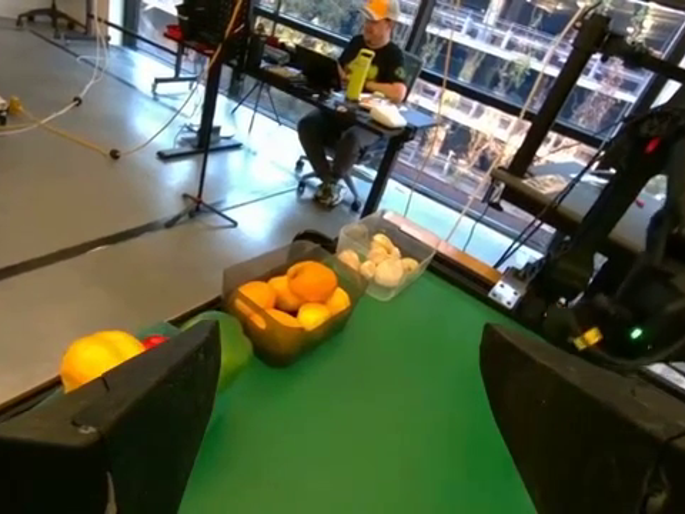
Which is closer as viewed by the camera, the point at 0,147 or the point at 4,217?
the point at 4,217

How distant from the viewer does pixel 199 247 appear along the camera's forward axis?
2231 millimetres

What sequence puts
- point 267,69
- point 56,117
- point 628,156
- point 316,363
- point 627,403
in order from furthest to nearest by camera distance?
point 56,117, point 267,69, point 628,156, point 316,363, point 627,403

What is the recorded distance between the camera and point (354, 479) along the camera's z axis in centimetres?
50.4

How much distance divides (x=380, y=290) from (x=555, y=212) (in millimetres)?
567

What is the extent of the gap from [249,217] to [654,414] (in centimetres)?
262.1

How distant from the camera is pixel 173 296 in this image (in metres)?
1.891

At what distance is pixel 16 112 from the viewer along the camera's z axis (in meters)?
2.796

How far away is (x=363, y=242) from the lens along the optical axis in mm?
903

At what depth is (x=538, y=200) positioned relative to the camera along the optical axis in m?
1.156

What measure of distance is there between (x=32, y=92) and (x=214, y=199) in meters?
1.714

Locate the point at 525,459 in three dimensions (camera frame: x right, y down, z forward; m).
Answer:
(0.036, 0.039, 0.092)

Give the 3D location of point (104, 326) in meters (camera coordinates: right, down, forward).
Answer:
(-0.881, 0.257, 1.647)

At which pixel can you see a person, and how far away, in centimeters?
[384,64], 260.4 centimeters

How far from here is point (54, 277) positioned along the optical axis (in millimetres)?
1769

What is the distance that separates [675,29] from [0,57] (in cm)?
460.1

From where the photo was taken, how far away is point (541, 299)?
88.6 cm

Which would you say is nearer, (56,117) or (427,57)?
(56,117)
